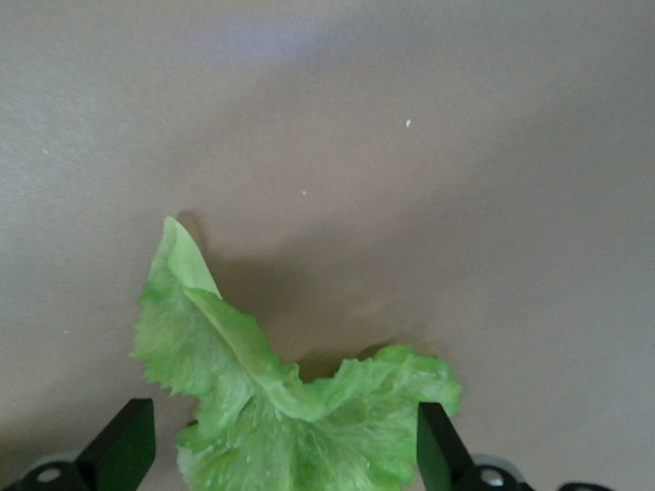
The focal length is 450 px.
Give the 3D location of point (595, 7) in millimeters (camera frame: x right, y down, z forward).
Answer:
(95, -84, 159)

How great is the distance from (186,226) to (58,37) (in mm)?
74

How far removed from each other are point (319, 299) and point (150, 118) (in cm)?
9.3

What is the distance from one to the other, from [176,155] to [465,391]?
0.536ft

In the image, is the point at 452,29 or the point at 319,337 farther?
the point at 319,337

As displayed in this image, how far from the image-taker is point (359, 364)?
16.4 cm

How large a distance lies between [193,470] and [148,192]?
0.122 meters

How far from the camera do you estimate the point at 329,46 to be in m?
0.154

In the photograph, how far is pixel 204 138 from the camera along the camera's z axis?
159 mm

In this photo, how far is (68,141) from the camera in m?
0.154

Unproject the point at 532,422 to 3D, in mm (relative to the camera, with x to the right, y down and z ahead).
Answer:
(101, 87, 220)

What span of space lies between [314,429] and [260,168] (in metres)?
0.116

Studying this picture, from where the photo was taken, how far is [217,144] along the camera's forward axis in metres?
0.160

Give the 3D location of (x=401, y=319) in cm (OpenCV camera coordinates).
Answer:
(3.2, 3.2, 19.3)

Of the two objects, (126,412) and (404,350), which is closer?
(126,412)

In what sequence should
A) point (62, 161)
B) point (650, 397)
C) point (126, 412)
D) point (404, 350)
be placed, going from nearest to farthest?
point (126, 412), point (62, 161), point (404, 350), point (650, 397)

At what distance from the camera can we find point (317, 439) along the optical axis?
199mm

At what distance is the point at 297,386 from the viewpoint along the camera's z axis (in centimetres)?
16.8

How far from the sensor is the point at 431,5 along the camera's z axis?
15.3cm

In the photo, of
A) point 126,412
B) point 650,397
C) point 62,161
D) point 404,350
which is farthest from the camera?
point 650,397

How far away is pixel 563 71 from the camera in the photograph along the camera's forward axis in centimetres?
16.5

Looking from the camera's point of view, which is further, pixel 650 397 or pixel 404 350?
pixel 650 397

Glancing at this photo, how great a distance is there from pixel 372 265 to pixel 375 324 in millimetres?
27
